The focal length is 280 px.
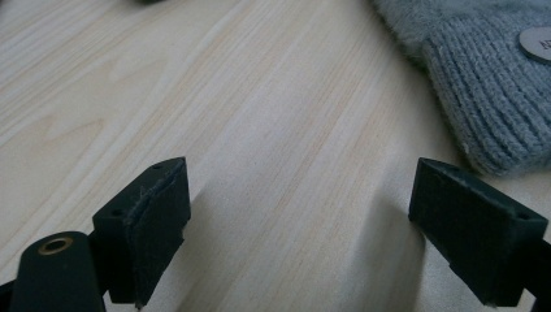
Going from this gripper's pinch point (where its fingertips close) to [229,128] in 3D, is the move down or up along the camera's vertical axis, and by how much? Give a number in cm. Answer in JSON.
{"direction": "up", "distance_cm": 2.0}

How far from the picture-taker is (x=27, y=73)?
135mm

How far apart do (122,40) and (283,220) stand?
12.5 cm

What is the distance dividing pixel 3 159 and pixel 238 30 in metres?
0.119

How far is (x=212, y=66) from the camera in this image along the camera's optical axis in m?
0.138

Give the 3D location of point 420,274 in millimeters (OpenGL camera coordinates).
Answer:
(49, -40, -95)

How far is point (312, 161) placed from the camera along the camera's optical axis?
115 millimetres

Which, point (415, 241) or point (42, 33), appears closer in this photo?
point (415, 241)

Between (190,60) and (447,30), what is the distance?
0.394ft

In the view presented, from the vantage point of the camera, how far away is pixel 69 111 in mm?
125

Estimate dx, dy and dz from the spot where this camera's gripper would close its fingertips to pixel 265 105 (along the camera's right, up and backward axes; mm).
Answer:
(-14, 30, -14)

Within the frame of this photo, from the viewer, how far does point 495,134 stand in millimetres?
105

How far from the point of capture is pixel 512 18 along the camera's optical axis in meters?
0.124

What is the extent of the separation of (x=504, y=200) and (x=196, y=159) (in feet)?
0.324

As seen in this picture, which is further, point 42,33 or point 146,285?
point 42,33

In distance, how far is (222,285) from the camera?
94 millimetres

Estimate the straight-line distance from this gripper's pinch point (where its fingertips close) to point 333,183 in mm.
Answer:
14

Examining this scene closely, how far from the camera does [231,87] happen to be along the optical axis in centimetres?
13.2

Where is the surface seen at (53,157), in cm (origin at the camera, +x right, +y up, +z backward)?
(-9.1, -0.1, -11.4)

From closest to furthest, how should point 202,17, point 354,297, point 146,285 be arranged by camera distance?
point 146,285 < point 354,297 < point 202,17

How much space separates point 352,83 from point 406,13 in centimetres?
4.5

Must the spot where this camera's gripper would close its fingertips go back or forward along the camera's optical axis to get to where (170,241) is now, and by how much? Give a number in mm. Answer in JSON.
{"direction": "back", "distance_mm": 36}

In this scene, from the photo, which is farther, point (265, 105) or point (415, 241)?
point (265, 105)

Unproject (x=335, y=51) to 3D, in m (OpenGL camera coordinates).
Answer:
(0.031, 0.053, -0.144)

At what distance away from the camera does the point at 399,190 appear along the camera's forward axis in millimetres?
109

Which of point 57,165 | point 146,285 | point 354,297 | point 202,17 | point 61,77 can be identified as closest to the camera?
point 146,285

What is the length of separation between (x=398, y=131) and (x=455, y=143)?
24 mm
